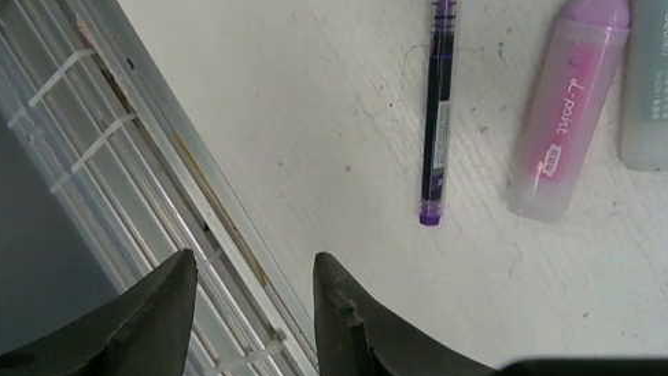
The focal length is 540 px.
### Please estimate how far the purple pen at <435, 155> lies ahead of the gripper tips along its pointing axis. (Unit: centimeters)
8.5 cm more.

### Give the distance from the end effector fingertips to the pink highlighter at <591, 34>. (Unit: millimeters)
My estimate: 147 mm.

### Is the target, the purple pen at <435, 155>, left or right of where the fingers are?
I'd say right.

